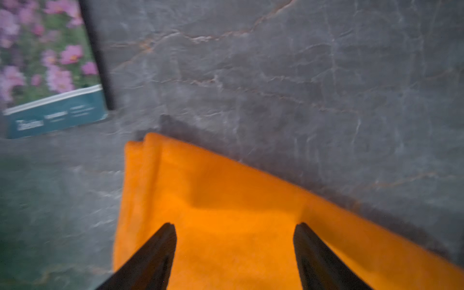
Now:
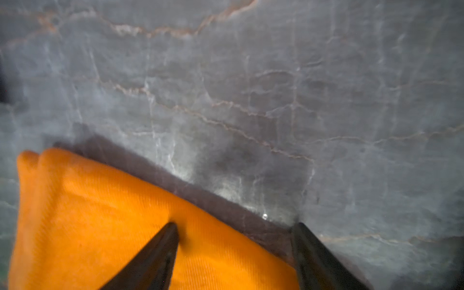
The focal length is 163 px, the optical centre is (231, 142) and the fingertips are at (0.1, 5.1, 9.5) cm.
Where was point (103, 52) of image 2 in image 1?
[184, 58]
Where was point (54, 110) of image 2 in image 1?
[146, 109]
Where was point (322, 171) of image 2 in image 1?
[367, 119]
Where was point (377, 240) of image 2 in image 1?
[433, 179]
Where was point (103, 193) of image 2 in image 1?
[189, 162]
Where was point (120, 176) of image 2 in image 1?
[199, 149]
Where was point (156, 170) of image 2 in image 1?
[224, 143]
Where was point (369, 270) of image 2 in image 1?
[433, 212]
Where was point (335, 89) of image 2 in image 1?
[366, 49]
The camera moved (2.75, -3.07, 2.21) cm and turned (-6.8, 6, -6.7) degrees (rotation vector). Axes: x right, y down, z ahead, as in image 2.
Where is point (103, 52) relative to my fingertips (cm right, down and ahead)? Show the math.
Same point in image 1: (184, 58)
Lens distortion: small
Without the rotation = (184, 58) rotated by (6.8, -6, 6.7) degrees = (173, 21)
Disparity in x = 173 - 103 = 70 px
Pixels from centre = 173 - 231 = -58 px
Depth = (focal length * move right - pixels from centre * move ahead) / disparity = (163 * 2.75 - (-58) * 2.21) / 70 = (448.25 - (-128.18)) / 70 = 576.43 / 70 = 8.2 cm
Right of the camera ≈ -6.5 cm
Down from the camera ≈ -4.3 cm
From the fingertips = (right, down, depth) - fingertips = (-6.5, -4.3, 8.2) - (0.1, 5.1, 9.5) = (-6.6, -9.4, -1.3) cm
Between the fingers? no
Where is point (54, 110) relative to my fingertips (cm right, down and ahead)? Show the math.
Same point in image 1: (146, 109)
Lens distortion: small
Without the rotation = (146, 109) rotated by (6.8, -6, 6.7) degrees = (125, 74)
Disparity in x = 125 - 54 = 71 px
Pixels from centre = 125 - 231 = -106 px
Depth = (focal length * move right - pixels from centre * move ahead) / disparity = (163 * 2.75 - (-106) * 2.21) / 71 = (448.25 - (-234.26)) / 71 = 682.51 / 71 = 9.6 cm
Right of the camera = (x - centre x) * depth / focal length = (54 - 231) * 9.6 / 163 = -10.4 cm
Down from the camera = (y - centre y) * depth / focal length = (110 - 142) * 9.6 / 163 = -1.9 cm
From the fingertips = (right, down, depth) - fingertips = (-10.4, -1.9, 9.6) - (0.1, 5.1, 9.5) = (-10.5, -7.0, 0.1) cm
Between the fingers? no
